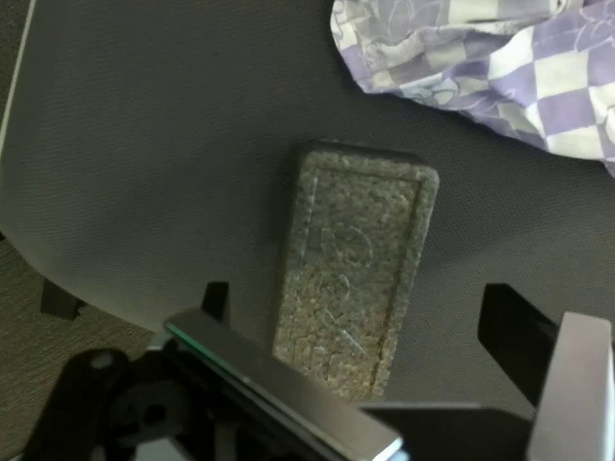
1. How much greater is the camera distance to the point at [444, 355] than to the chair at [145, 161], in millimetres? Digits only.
40
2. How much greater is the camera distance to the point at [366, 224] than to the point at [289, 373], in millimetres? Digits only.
88
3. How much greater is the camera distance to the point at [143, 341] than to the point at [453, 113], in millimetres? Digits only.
876
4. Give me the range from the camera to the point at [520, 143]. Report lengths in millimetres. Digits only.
197
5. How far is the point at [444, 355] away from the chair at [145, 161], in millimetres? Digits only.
166
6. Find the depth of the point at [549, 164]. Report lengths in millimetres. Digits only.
201
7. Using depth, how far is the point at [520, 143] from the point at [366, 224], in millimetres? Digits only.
73
